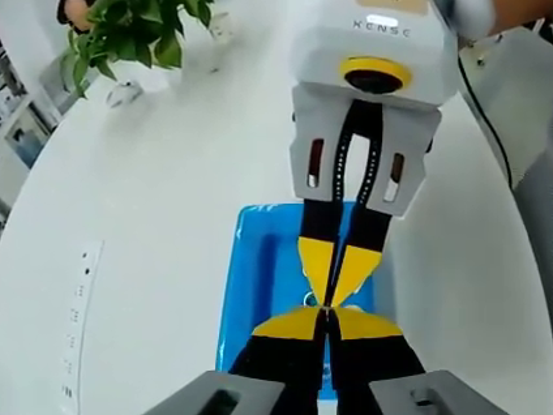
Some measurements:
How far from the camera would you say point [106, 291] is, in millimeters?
~321 mm.
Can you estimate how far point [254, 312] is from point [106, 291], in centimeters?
~22.8 cm.
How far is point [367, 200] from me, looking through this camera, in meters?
~0.147 m.
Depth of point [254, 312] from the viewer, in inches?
~10.1 in.
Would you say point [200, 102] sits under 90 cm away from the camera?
Yes.
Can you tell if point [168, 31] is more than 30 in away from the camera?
No.
